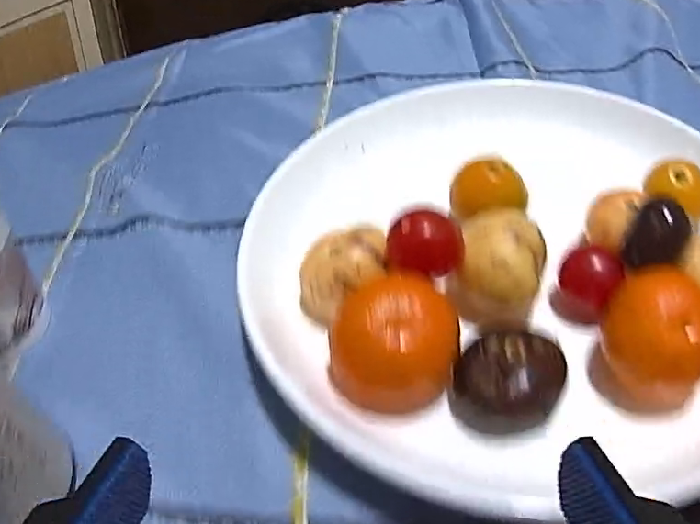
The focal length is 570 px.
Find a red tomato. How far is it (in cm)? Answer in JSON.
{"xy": [424, 243], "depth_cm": 20.4}
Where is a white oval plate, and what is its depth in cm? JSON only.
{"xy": [389, 156], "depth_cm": 30.5}
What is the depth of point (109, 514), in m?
0.091
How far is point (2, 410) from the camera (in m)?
0.167
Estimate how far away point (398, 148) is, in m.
0.307
